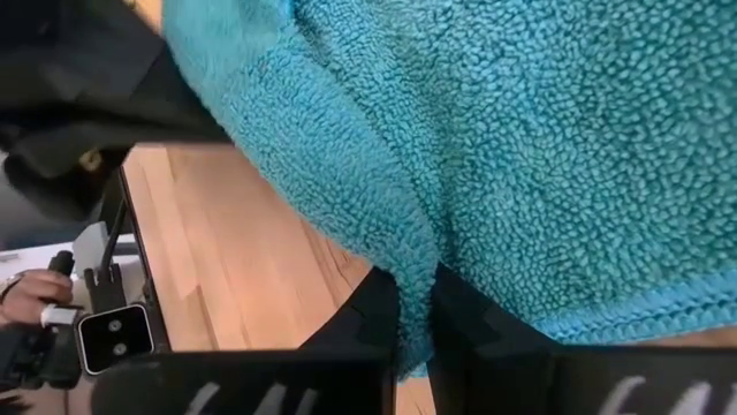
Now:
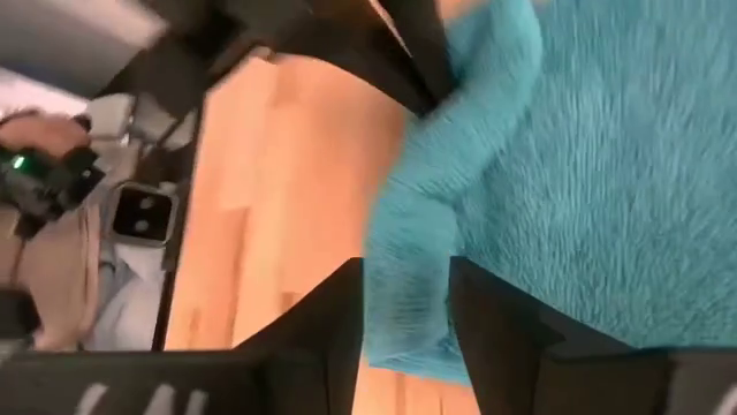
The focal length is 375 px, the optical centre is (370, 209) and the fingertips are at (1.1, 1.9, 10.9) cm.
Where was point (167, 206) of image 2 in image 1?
[140, 314]
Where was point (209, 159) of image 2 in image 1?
[154, 253]
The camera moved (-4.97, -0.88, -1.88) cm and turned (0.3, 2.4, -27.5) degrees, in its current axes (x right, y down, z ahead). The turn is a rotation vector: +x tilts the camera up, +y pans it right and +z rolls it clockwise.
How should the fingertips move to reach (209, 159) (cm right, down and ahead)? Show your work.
Same point in image 1: (154, 253)
Lens distortion: small
Corrected for the turn = (154, 253) rotated by (-0.3, -2.4, 27.5) degrees = (137, 145)
Parallax in x = 137 - 209 = -72 px
Pixels from centre = 137 - 370 = -233 px
Depth = (focal length * move right - pixels from centre * move ahead) / parallax = (375 * (-4.97) - (-233) * (-1.88)) / (-72) = (-1863.75 - 438.04) / (-72) = -2301.79 / (-72) = 32.0 cm
Right of the camera ≈ -13.9 cm
Down from the camera ≈ -4.2 cm
From the fingertips = (right, down, depth) - fingertips = (-13.9, -4.2, 32.0) - (1.1, 1.9, 10.9) = (-15.0, -6.1, 21.1) cm
Is that point where the fingertips would close? no
